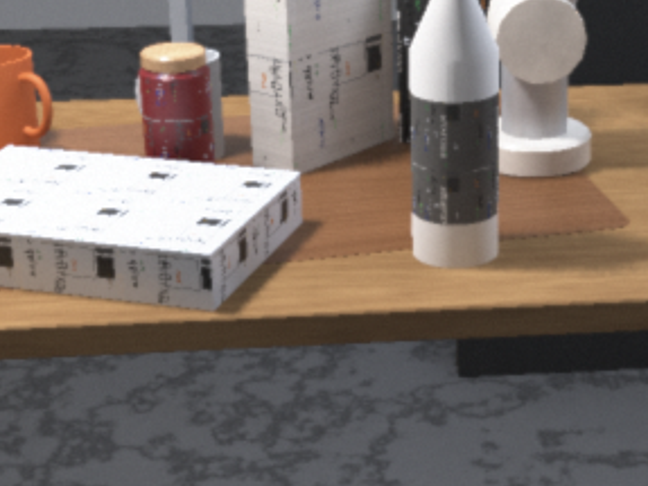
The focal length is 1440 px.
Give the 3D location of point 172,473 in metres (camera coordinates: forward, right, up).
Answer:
(2.782, -0.278, -0.426)

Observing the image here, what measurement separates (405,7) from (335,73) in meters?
0.105

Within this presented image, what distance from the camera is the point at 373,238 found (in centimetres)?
131.8

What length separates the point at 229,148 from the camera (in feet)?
5.148

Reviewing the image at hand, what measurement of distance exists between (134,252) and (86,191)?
0.470 ft

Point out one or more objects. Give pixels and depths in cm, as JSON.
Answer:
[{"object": "bottle", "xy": [454, 114], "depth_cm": 119.5}, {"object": "jar", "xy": [177, 102], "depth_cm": 139.1}, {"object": "box", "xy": [98, 227], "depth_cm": 123.3}]

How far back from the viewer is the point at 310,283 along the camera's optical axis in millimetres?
1234

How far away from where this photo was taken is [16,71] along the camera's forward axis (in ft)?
5.035

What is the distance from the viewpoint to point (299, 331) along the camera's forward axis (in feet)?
3.888

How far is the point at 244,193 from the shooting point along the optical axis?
129.4 centimetres

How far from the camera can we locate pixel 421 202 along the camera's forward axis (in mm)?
1243

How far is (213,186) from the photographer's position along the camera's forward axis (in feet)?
4.309

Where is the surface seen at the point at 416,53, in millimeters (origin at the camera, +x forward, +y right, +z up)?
(1196, 77, 159)
